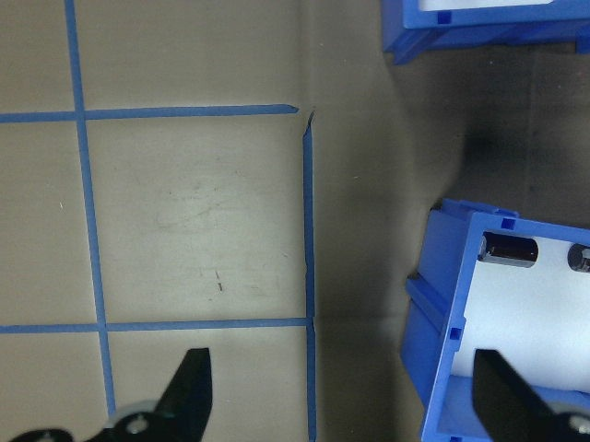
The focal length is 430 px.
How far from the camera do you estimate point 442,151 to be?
458 millimetres

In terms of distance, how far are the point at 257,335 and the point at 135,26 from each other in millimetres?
359

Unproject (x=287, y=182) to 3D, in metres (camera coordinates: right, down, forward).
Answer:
(-0.013, -0.042, 0.465)

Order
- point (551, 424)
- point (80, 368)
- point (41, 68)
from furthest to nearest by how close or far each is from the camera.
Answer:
point (80, 368), point (41, 68), point (551, 424)

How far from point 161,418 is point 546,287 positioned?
1.520ft

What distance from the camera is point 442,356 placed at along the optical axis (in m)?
0.347

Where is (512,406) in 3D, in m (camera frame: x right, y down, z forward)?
(0.056, 0.049, 0.112)

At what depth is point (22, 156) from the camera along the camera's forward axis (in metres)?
0.461

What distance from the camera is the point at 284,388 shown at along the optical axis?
50.4 centimetres

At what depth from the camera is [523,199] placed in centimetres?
46.6

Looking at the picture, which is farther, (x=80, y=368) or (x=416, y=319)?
(x=80, y=368)

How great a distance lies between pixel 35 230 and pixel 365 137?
379 mm

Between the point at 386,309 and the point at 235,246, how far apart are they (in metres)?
0.187

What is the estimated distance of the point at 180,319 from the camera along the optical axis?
1.612ft

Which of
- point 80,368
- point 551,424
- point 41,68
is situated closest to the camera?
point 551,424

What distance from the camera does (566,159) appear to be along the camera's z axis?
45.9 cm

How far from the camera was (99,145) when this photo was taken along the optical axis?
0.459 meters

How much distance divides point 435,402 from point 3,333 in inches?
18.88

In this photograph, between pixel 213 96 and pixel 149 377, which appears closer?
pixel 213 96

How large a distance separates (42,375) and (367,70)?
0.509 metres

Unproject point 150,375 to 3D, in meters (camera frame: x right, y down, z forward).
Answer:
(-0.175, 0.182, 0.503)

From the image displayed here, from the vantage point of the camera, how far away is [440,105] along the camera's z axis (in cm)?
45.1

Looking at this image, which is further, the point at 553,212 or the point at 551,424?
the point at 553,212
